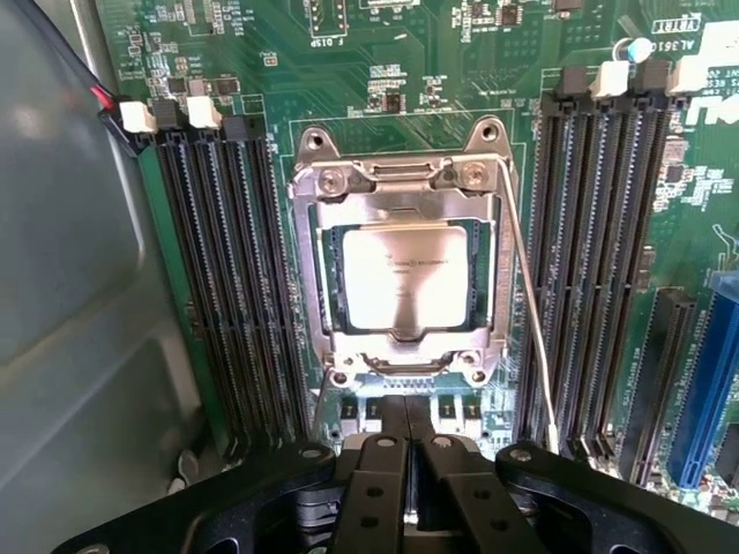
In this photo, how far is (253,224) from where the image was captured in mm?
162

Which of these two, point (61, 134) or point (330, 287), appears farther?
point (330, 287)

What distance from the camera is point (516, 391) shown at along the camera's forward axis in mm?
186

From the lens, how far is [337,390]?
7.56 inches

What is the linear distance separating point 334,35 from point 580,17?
72mm

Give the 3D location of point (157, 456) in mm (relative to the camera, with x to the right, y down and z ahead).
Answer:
(-81, 67, 174)

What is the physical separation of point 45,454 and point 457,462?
10.7 centimetres

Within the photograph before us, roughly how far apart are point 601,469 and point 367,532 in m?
0.147

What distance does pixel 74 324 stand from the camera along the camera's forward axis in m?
0.129

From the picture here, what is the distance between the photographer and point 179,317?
18.2 cm

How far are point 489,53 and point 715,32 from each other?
64 mm

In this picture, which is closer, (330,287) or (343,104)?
(343,104)

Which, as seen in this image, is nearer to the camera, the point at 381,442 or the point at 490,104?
the point at 381,442

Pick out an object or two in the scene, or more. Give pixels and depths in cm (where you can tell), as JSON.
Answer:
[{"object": "motherboard", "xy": [381, 68], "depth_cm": 13.9}, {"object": "thin wire lever", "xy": [535, 313]}]

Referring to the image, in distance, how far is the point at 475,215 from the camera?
0.149 meters

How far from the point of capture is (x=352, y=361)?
17.9cm

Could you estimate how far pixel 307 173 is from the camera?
15.1 centimetres

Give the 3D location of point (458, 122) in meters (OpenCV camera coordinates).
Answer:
(0.029, -0.051, 0.144)
